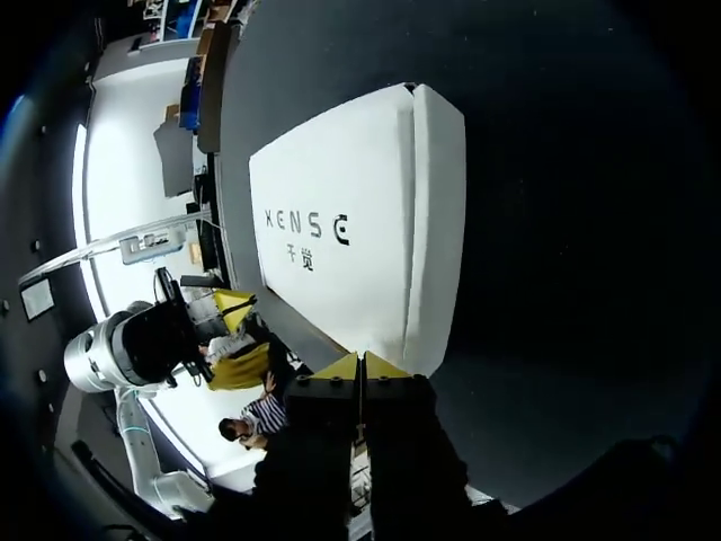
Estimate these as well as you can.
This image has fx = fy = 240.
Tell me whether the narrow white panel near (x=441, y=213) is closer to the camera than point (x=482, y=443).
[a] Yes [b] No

[a]

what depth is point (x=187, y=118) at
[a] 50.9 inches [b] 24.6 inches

[a]

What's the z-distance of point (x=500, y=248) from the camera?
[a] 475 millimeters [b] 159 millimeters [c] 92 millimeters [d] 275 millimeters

[c]

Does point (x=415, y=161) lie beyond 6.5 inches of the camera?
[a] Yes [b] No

[b]

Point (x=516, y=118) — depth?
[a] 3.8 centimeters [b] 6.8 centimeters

[b]

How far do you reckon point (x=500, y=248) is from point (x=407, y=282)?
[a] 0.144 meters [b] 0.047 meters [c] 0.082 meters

[b]

